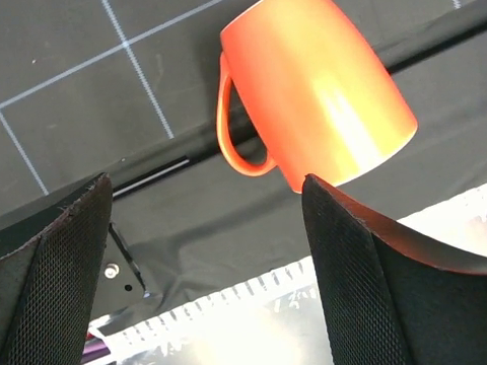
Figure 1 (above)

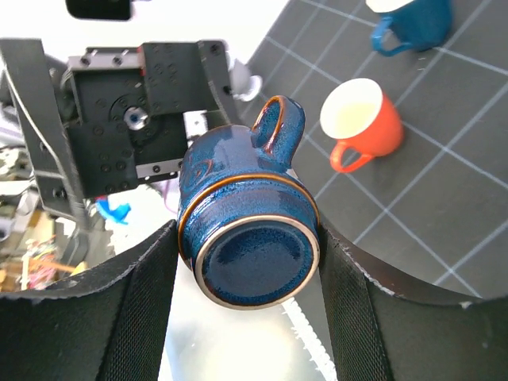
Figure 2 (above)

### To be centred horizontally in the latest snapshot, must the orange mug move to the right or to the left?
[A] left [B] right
[A] left

